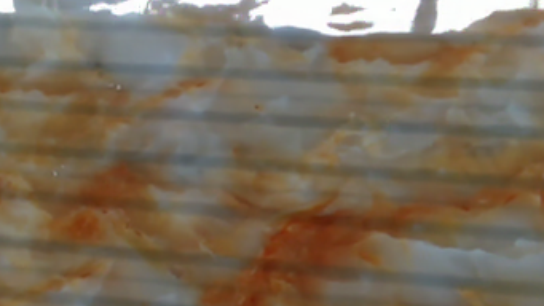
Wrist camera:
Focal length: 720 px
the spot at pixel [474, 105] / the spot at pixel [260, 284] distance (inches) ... 8.6
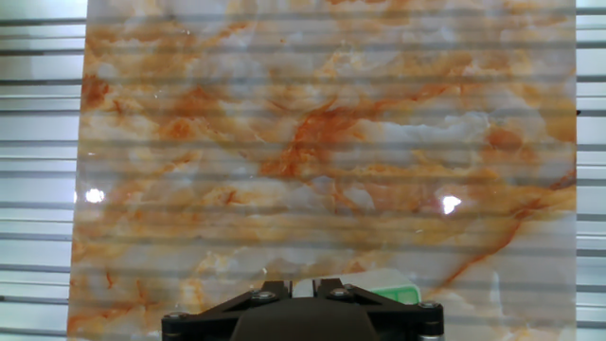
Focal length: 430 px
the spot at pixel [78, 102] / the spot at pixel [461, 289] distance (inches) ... 20.9
